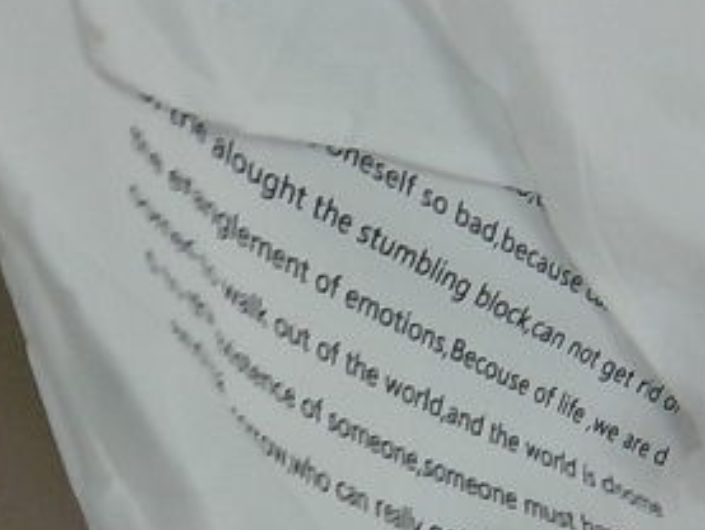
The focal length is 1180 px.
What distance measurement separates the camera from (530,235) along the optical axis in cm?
37.0

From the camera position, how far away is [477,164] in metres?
0.36

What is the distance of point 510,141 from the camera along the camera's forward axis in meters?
0.37

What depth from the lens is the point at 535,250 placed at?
0.37 m

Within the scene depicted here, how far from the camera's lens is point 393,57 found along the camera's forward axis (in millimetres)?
351
